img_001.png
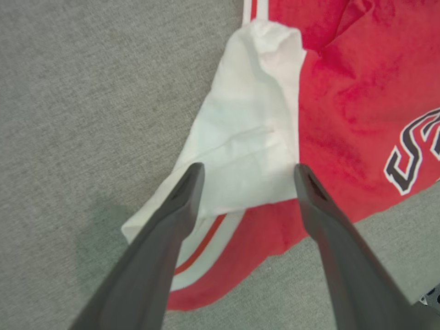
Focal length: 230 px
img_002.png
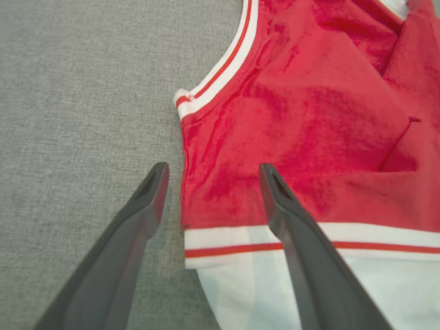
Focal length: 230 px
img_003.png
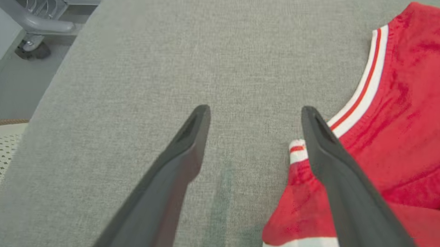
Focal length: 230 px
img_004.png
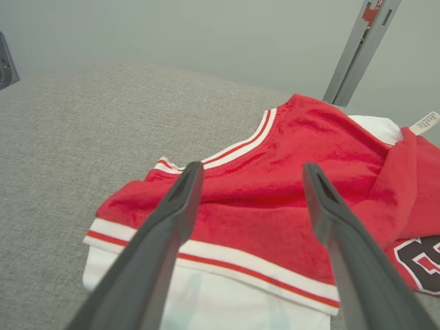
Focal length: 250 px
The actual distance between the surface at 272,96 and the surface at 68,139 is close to 275 mm.
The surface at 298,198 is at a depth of 200 mm.
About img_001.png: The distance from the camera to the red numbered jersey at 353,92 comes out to 121 mm.
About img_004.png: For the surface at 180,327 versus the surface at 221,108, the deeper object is the surface at 221,108.
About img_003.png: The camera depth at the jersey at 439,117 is 161 mm.
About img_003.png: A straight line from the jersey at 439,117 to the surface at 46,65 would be 990 mm long.
